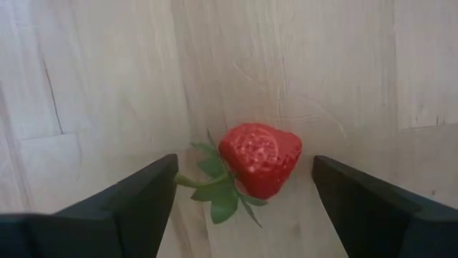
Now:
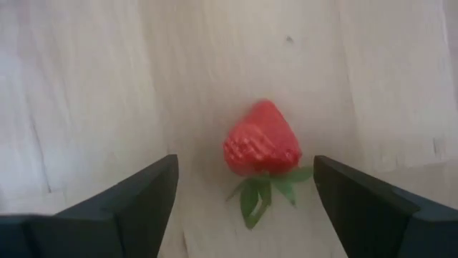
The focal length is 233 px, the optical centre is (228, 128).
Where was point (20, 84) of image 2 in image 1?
[28, 17]
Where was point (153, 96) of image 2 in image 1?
[172, 35]
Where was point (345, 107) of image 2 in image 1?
[385, 55]
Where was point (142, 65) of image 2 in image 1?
out of view
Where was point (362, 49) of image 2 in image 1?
out of view
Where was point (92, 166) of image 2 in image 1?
[106, 110]
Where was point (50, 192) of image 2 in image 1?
[62, 133]
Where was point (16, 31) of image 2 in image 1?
out of view
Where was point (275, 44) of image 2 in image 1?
out of view
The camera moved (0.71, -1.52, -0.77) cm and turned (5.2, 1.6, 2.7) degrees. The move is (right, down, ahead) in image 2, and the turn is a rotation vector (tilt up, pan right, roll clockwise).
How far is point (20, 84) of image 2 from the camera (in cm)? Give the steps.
Match in image 1: (28, 17)
Lens distortion: small
With the camera's turn undone = (28, 17) rotated by (-5.2, -1.6, -2.7) degrees = (20, 49)
Parallax in y = 49 - 84 = -35 px
Pixels from centre = 49 - 128 = -79 px
Depth = (focal length * move down - pixels from centre * move ahead) / parallax = (233 * (-1.52) - (-79) * (-0.77)) / (-35) = (-354.16 - 60.83) / (-35) = -414.99 / (-35) = 11.9 cm
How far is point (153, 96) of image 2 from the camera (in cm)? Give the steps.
Match in image 1: (172, 35)
Lens distortion: small
With the camera's turn undone = (172, 35) rotated by (-5.2, -1.6, -2.7) degrees = (163, 61)
Parallax in y = 61 - 96 = -35 px
Pixels from centre = 61 - 128 = -67 px
Depth = (focal length * move down - pixels from centre * move ahead) / parallax = (233 * (-1.52) - (-67) * (-0.77)) / (-35) = (-354.16 - 51.59) / (-35) = -405.75 / (-35) = 11.6 cm
